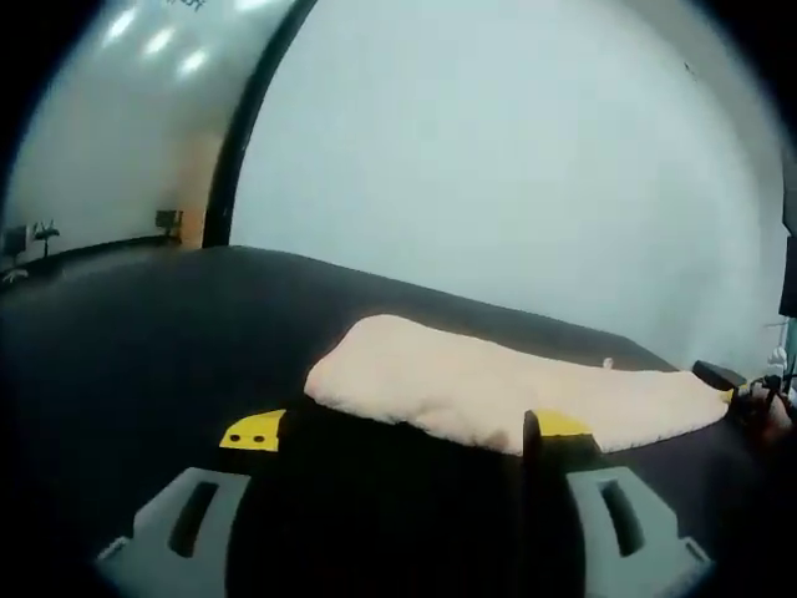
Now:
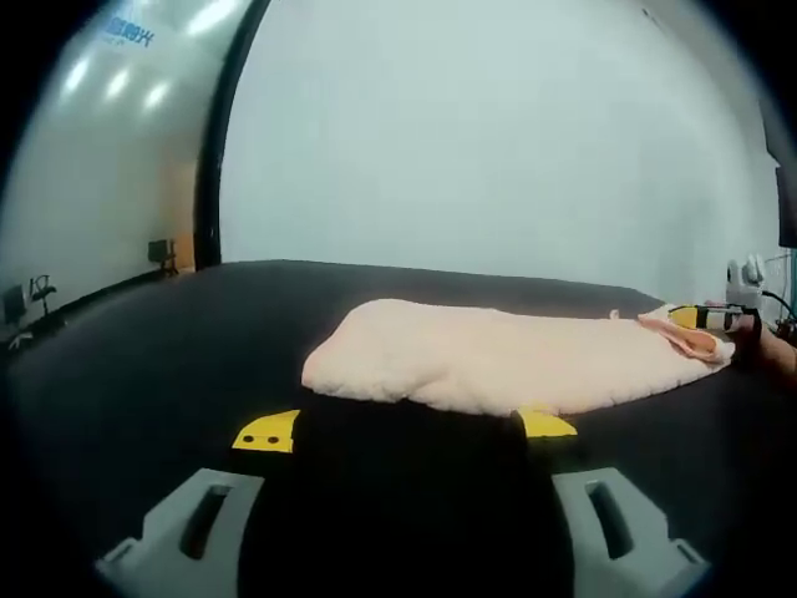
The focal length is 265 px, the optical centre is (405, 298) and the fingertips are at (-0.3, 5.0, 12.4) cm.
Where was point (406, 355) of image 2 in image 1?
[412, 381]
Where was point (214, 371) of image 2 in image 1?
[214, 362]
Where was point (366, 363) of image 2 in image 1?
[369, 382]
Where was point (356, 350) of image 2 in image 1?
[364, 368]
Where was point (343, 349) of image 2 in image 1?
[347, 363]
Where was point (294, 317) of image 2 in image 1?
[298, 318]
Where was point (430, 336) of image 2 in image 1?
[435, 364]
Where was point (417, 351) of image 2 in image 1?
[423, 378]
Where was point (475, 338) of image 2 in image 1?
[476, 372]
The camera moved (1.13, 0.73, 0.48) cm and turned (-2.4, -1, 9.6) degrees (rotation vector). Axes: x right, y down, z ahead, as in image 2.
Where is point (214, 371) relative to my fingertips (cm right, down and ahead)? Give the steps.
In image 1: (214, 362)
Lens distortion: too large to triangulate
Depth by eye: about 14.3 cm
Right of the camera: about -13.2 cm
Down from the camera: about 5.1 cm
Offset = (right, down, depth) - fingertips = (-13.2, 5.1, 14.3) - (-0.3, 5.0, 12.4) = (-12.9, 0.1, 1.9) cm
Between the fingers? no
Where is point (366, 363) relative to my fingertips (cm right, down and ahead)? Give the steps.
In image 1: (369, 382)
Lens distortion: small
With the camera's turn undone = (369, 382) rotated by (2.4, 1, -9.6) degrees = (387, 374)
Shift in x = 387 - 366 = 21 px
Pixels from centre = 387 - 405 = -18 px
Depth = (focal length * move right - pixels from centre * move ahead) / shift = (265 * 1.13 - (-18) * 0.48) / 21 = (299.45 - (-8.64)) / 21 = 308.09 / 21 = 14.7 cm
Right of the camera = (x - centre x) * depth / focal length = (366 - 405) * 14.7 / 265 = -2.2 cm
Down from the camera = (y - centre y) * depth / focal length = (363 - 298) * 14.7 / 265 = 3.6 cm
Offset = (right, down, depth) - fingertips = (-2.2, 3.6, 14.7) - (-0.3, 5.0, 12.4) = (-1.9, -1.4, 2.3) cm
Between the fingers? no
